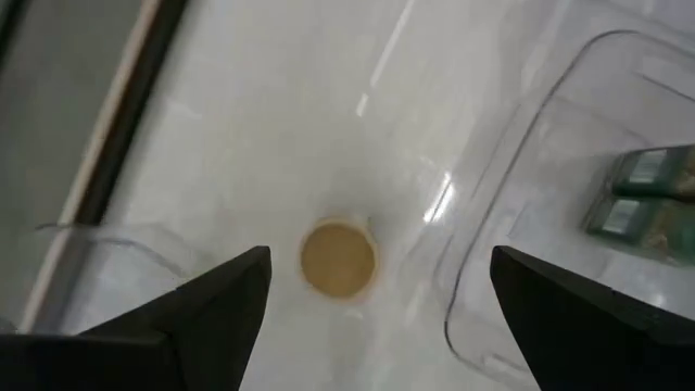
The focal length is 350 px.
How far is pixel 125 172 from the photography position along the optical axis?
35.8 centimetres

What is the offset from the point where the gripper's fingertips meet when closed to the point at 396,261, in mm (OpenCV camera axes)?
(36, 43, 243)

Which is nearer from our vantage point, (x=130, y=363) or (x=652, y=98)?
(x=130, y=363)

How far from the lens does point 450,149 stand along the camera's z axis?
0.343 m

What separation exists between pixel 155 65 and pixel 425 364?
0.403m

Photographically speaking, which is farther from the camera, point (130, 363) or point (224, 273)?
point (224, 273)

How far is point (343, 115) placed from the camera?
34.6 centimetres

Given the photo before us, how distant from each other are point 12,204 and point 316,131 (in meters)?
1.456

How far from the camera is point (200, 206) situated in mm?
358

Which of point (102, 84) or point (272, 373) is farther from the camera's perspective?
point (102, 84)

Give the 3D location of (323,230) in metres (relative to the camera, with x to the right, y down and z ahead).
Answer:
(-0.019, 0.022, 0.241)

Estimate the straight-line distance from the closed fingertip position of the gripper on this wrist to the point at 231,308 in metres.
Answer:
0.048

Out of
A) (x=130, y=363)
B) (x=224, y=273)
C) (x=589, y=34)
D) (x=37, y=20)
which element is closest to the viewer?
(x=130, y=363)

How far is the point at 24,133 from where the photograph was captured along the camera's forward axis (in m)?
1.212

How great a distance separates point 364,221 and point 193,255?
0.588 ft

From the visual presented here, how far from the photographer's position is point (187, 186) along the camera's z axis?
357mm

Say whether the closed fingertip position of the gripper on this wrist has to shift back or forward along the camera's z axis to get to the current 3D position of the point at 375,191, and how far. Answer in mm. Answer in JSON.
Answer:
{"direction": "forward", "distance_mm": 239}

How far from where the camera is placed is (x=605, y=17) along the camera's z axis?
330 millimetres

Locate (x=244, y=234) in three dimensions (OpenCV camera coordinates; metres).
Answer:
(-0.107, 0.036, 0.357)

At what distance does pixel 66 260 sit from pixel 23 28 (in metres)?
1.346

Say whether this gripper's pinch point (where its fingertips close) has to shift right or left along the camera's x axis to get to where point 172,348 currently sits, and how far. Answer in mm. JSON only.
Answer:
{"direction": "left", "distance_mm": 40}

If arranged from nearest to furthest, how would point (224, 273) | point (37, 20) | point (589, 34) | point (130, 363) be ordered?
point (130, 363)
point (224, 273)
point (589, 34)
point (37, 20)

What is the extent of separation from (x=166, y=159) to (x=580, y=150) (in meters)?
0.410

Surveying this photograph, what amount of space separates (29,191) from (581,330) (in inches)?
64.77

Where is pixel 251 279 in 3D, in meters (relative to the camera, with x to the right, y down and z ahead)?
(-0.025, 0.021, 0.090)

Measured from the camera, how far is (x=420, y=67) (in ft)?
1.117

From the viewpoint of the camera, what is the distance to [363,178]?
1.144 ft
